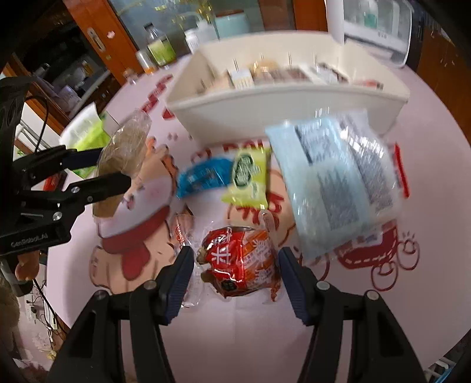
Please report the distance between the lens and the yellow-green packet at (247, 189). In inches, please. ~7.4 inches.
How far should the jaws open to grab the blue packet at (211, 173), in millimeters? ~34 millimeters.
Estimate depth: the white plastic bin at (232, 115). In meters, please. ~0.185 meters.
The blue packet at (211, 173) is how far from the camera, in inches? ~7.9 inches.
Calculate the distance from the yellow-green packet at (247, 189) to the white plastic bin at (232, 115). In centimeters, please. ~8.6 centimeters.
